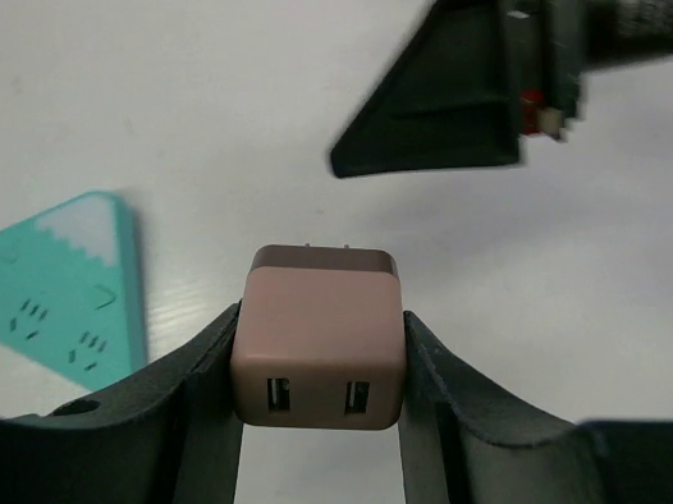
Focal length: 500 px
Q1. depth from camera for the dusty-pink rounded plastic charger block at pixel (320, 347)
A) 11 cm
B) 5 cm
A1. A)

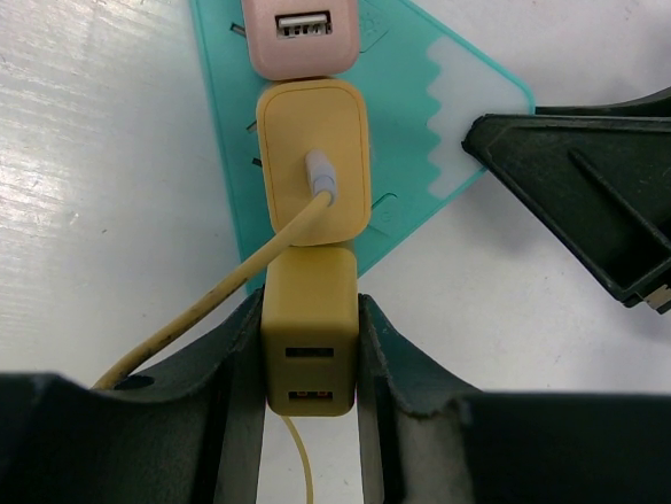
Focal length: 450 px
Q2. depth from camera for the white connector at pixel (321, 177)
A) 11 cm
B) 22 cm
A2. A)

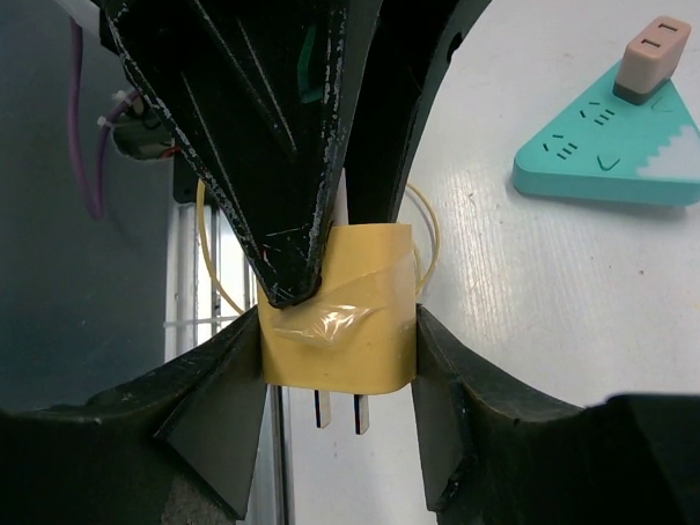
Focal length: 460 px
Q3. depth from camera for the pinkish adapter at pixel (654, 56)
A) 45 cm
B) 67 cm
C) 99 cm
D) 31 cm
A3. D)

